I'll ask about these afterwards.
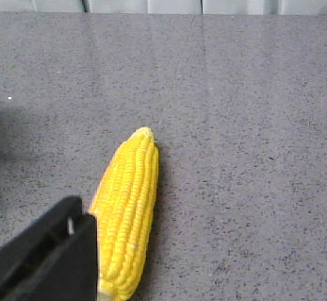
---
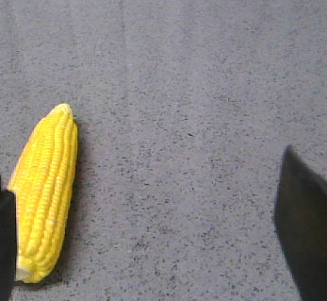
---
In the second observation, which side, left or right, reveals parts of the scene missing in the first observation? right
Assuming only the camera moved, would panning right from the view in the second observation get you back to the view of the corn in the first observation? no
